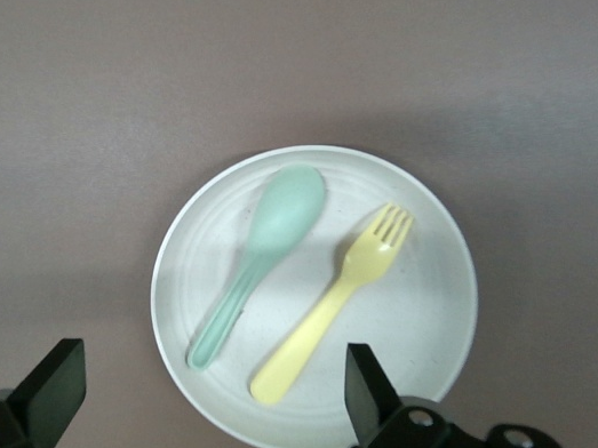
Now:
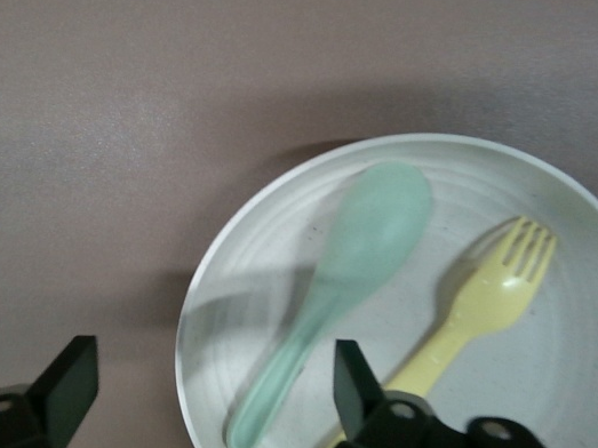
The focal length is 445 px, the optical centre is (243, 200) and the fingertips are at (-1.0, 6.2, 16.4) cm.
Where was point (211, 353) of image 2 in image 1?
[177, 300]
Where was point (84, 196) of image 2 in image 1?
[89, 188]
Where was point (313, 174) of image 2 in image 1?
[243, 172]
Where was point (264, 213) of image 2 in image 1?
[212, 200]
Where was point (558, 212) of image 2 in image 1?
[410, 199]
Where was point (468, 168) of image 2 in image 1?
[350, 169]
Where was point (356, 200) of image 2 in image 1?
[274, 191]
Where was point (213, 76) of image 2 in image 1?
[179, 105]
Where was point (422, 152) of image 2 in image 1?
[318, 158]
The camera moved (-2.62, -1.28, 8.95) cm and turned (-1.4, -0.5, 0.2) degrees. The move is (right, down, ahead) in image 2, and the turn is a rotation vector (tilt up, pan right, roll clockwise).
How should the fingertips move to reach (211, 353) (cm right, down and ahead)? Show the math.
Match in image 1: (177, 300)
Lens distortion: small
With the camera's turn undone = (177, 300) rotated by (1.4, 0.5, -0.2) degrees = (182, 289)
Shift in y = 289 - 353 = -64 px
Pixels from centre = 289 - 200 = 89 px
Depth = (focal length * move down - pixels from centre * move ahead) / shift = (445 * (-1.28) - 89 * 8.95) / (-64) = (-569.6 - 796.55) / (-64) = -1366.15 / (-64) = 21.3 cm
Right of the camera = (x - centre x) * depth / focal length = (211 - 243) * 21.3 / 445 = -1.5 cm
Down from the camera = (y - centre y) * depth / focal length = (353 - 200) * 21.3 / 445 = 7.3 cm
Offset = (right, down, depth) - fingertips = (-1.5, 7.3, 21.3) - (-1.0, 6.2, 16.4) = (-0.5, 1.1, 4.9) cm
Between the fingers? no
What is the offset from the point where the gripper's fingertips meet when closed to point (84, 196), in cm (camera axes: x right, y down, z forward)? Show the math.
Match in image 1: (89, 188)
Lens distortion: small
With the camera's turn undone = (89, 188) rotated by (1.4, 0.5, -0.2) degrees = (93, 178)
Shift in y = 178 - 196 = -18 px
Pixels from centre = 178 - 200 = -22 px
Depth = (focal length * move down - pixels from centre * move ahead) / shift = (445 * (-1.28) - (-22) * 8.95) / (-18) = (-569.6 - (-196.9)) / (-18) = -372.7 / (-18) = 20.7 cm
Right of the camera = (x - centre x) * depth / focal length = (84 - 243) * 20.7 / 445 = -7.4 cm
Down from the camera = (y - centre y) * depth / focal length = (196 - 200) * 20.7 / 445 = -0.2 cm
Offset = (right, down, depth) - fingertips = (-7.4, -0.2, 20.7) - (-1.0, 6.2, 16.4) = (-6.4, -6.4, 4.3) cm
Between the fingers? no
